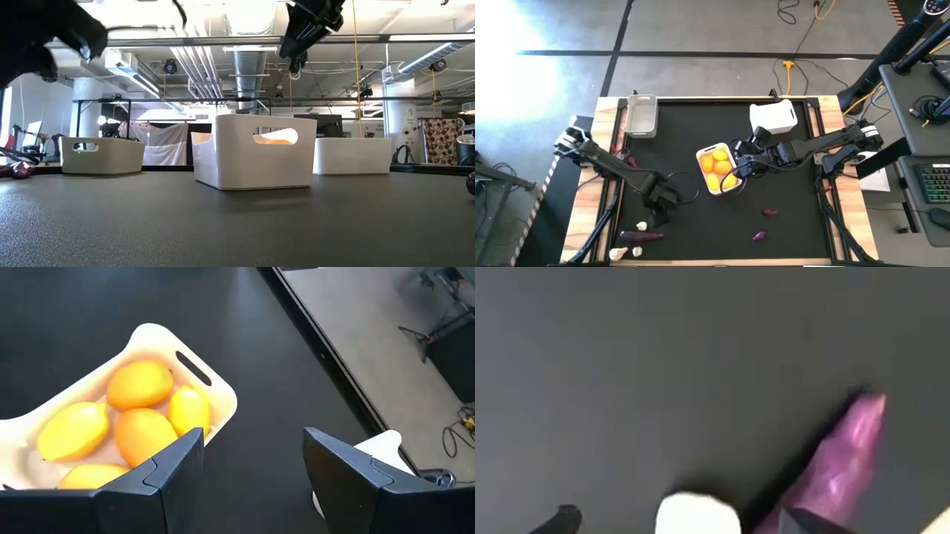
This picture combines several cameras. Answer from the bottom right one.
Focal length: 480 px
How far must the arm move sideways so the gripper is aligned with the white bulb at [692, 531]? Round it. Reply in plain English.
Answer:
Maybe 1 centimetre to the right.
in my own camera frame should I move up or down so I'm pointing straight at the white bulb at [692, 531]
Reply in plain English.
Answer:
It's down.
What's the approach distance from the fingertips to the white bulb at [692, 531]? Round it. Reply in plain English.
Answer:
Around 9 centimetres to go.
